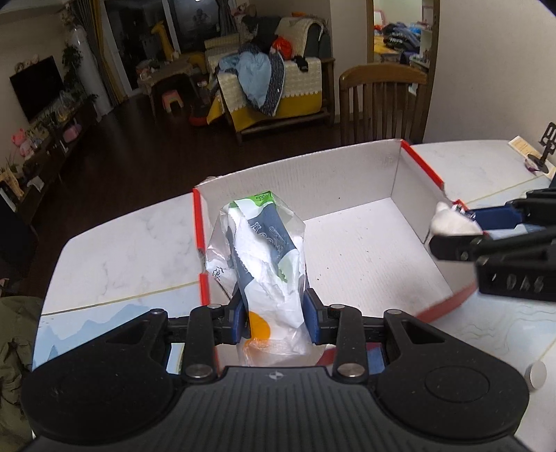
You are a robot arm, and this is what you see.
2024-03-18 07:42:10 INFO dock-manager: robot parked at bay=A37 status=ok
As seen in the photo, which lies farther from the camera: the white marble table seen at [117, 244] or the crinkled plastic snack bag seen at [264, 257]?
The white marble table.

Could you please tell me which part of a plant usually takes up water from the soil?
The roots

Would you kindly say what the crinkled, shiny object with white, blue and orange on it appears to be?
A plastic packet

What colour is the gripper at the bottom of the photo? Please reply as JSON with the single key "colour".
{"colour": "black"}

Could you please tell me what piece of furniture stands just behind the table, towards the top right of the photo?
A wooden chair

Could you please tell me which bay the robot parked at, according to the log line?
A37

